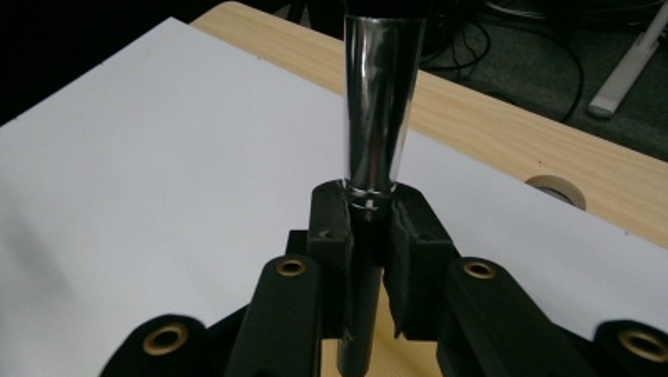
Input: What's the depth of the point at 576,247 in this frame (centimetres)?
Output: 25.5 centimetres.
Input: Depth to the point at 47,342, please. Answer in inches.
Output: 11.0 inches.
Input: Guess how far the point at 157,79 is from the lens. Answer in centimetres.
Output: 44.7 centimetres.
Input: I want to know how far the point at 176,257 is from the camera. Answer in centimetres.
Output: 30.1 centimetres.
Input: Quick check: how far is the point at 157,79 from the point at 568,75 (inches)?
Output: 52.8 inches.
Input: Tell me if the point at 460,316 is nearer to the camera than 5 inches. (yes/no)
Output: Yes.
